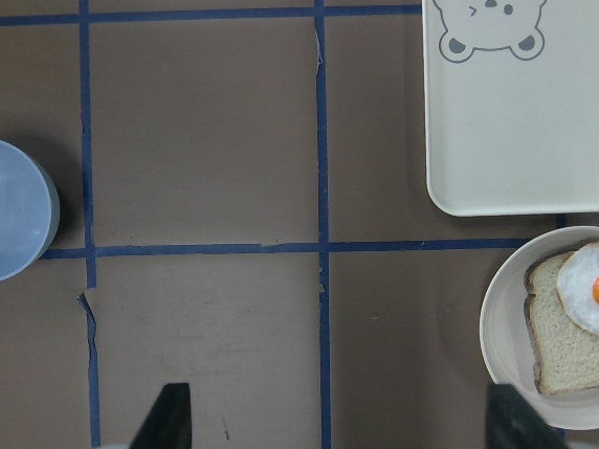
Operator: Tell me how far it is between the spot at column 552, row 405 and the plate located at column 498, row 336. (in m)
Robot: approx. 0.084 m
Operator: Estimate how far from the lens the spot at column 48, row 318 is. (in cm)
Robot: approx. 50.8 cm
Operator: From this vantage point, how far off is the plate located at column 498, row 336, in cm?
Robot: approx. 47.5 cm
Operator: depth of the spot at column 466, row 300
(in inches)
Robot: approx. 19.6 in
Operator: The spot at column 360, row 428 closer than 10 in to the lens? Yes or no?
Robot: no
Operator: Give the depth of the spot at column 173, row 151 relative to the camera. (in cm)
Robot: approx. 49.2 cm
